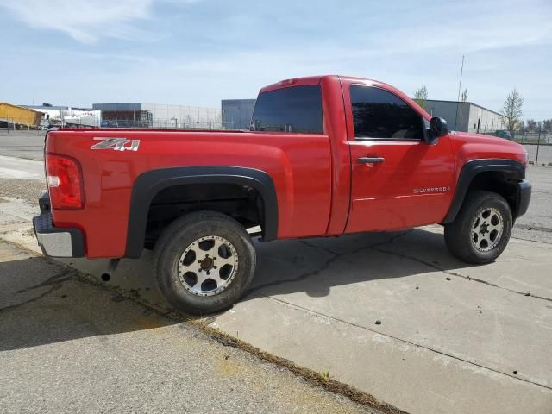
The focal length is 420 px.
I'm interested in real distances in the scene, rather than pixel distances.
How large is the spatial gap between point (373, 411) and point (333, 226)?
69.8 inches

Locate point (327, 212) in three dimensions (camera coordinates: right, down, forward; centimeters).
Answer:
(46, 5, 375)

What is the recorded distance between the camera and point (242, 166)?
332 centimetres

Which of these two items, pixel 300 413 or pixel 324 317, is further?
pixel 324 317

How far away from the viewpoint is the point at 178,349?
2.96 m

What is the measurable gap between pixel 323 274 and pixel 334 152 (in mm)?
1432

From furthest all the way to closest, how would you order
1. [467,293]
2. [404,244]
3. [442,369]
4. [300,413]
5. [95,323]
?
1. [404,244]
2. [467,293]
3. [95,323]
4. [442,369]
5. [300,413]

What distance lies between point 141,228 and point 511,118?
55.5 metres

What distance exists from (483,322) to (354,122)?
2.02 m

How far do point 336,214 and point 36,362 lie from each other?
257 centimetres

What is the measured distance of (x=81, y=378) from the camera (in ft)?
8.61

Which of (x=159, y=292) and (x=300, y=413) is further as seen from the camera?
(x=159, y=292)

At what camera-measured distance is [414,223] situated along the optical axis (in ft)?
14.2

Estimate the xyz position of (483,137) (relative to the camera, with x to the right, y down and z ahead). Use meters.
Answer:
(2.32, -0.78, 4.69)

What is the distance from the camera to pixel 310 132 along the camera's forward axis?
3.99 metres

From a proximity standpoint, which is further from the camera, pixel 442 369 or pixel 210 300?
pixel 210 300

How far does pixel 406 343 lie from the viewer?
10.0ft

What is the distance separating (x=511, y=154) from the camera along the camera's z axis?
4762 millimetres

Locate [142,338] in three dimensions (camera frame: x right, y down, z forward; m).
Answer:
(-0.99, 0.98, 3.11)

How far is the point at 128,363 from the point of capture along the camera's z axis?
2789 millimetres

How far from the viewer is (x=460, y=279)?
172 inches

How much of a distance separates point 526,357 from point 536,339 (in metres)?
0.33

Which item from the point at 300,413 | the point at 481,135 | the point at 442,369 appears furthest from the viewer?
the point at 481,135
